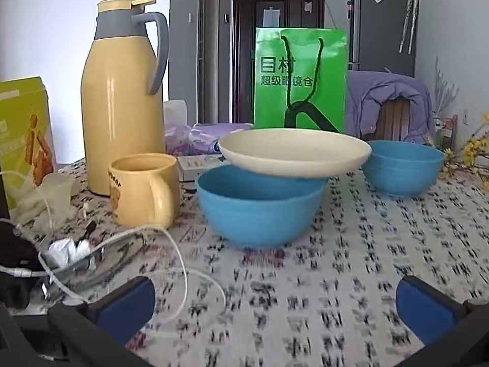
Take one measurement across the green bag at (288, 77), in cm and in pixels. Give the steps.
Physical size ≈ 17.1 cm
Edge pixels: (254, 76), (345, 81)
Size in pixels = √((345 - 254)² + (81 - 76)²) = 91 px
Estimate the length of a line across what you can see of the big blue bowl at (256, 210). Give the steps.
Physical size ≈ 12.5 cm
Edge pixels: (199, 199), (313, 218)
Size in pixels = √((313 - 199)² + (218 - 199)²) = 116 px
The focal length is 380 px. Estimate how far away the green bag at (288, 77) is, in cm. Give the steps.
Depth = focal length × physical size / size in pixels = 380 × 17.1 / 91 = 71.4 cm
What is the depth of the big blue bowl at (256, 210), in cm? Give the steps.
Depth = focal length × physical size / size in pixels = 380 × 12.5 / 116 = 40.9 cm
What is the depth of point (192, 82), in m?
3.460
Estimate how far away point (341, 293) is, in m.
0.351
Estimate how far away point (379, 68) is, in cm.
314.3
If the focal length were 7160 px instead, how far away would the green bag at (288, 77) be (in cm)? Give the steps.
Depth = focal length × physical size / size in pixels = 7160 × 17.1 / 91 = 1345.5 cm
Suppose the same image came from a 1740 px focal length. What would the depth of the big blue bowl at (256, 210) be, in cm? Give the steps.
Depth = focal length × physical size / size in pixels = 1740 × 12.5 / 116 = 187.5 cm
